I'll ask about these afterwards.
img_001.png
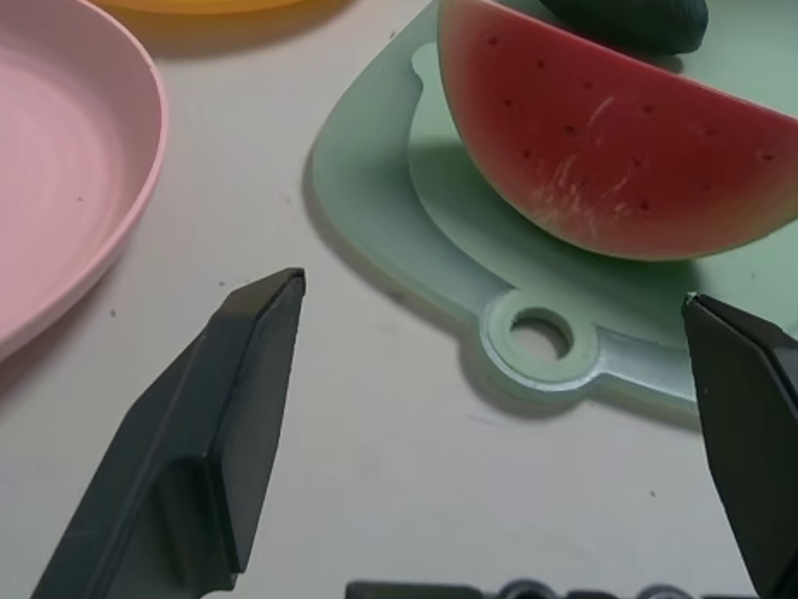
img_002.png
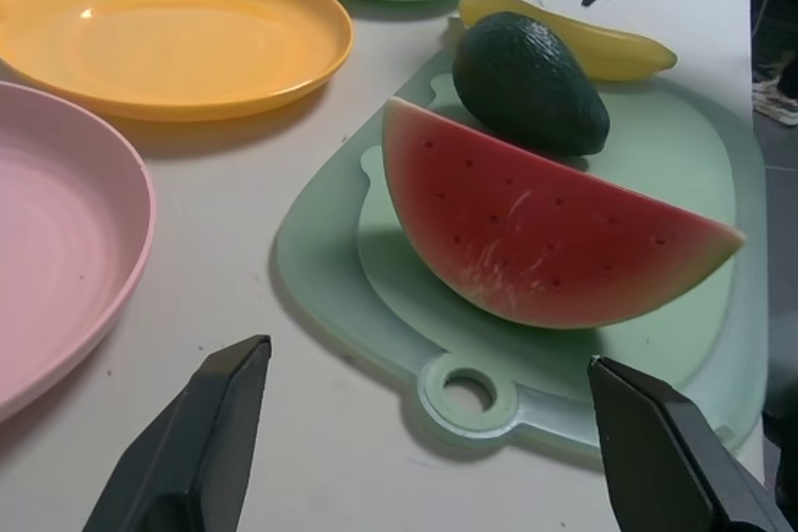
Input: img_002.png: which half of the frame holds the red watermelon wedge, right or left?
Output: right
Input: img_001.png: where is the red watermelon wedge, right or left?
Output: right
